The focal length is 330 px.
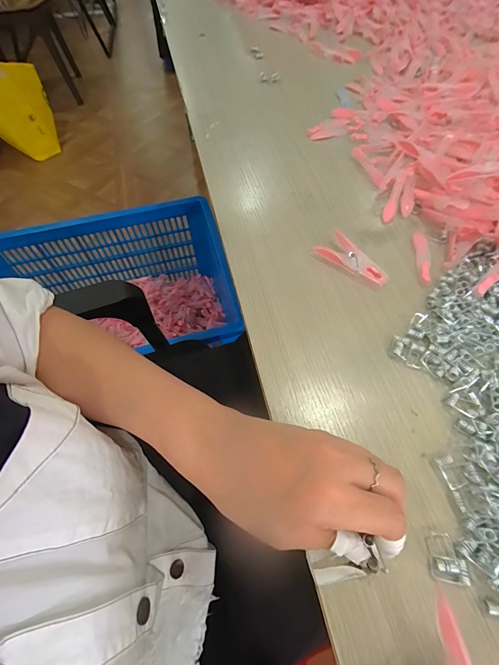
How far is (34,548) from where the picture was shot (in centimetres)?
18.3

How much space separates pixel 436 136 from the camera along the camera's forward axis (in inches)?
16.67

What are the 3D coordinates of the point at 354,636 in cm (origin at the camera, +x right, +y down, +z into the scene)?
(6.4, 18.6, 20.0)

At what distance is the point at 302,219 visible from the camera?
39.3 centimetres

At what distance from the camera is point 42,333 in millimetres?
267

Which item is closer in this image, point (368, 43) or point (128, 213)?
point (368, 43)

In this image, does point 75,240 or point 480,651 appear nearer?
point 480,651

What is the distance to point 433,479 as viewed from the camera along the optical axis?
9.62 inches

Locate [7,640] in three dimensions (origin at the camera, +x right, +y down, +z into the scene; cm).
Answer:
(-12.1, 15.5, 16.4)

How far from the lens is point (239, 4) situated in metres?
0.73

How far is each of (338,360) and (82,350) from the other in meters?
0.21

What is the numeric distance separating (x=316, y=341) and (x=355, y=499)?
0.510 ft

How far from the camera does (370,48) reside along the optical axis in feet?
2.03

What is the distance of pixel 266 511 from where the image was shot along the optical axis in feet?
0.60

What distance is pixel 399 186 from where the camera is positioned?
39.5 cm

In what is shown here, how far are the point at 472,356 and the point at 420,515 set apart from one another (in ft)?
0.47

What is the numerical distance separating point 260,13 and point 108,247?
68.5 centimetres

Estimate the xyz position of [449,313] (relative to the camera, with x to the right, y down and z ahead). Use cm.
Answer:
(18.8, -1.8, 30.7)

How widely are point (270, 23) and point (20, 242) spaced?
0.82m

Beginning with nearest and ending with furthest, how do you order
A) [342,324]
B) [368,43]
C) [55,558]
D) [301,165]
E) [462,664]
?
[462,664], [55,558], [342,324], [301,165], [368,43]

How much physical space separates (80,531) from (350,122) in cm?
57.3

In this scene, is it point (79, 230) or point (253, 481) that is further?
point (79, 230)

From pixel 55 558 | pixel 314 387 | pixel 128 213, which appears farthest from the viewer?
pixel 128 213
